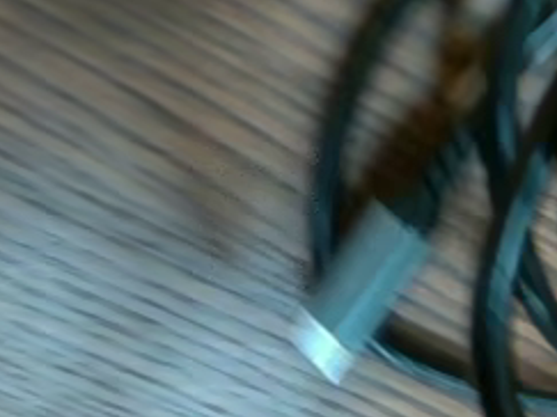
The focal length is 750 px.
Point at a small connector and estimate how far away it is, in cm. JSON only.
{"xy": [377, 264], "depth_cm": 11.1}
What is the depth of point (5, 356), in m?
0.13
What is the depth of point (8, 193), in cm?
11.4
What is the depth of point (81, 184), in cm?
11.3
